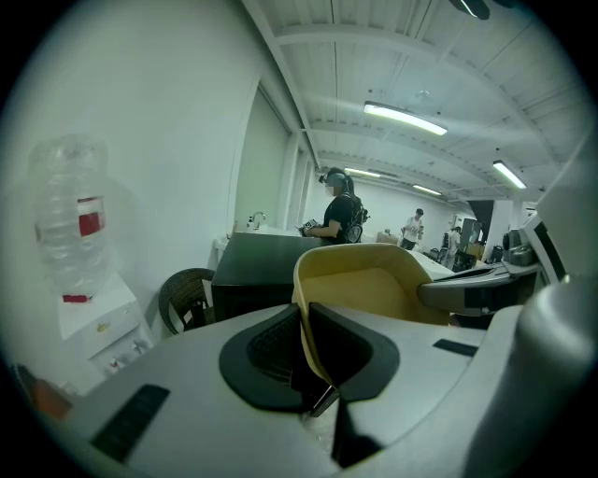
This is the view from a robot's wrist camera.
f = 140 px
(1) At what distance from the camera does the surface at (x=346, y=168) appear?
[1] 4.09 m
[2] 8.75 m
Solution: [1] 4.09 m
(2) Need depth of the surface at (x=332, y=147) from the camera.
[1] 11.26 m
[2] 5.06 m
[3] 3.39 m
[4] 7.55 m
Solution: [3] 3.39 m
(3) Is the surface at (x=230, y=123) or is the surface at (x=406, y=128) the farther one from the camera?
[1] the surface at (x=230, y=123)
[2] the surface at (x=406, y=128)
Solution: [2] the surface at (x=406, y=128)
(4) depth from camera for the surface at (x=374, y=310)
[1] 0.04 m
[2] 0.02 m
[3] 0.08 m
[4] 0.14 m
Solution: [4] 0.14 m
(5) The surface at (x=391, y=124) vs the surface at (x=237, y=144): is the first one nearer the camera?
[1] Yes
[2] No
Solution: [2] No
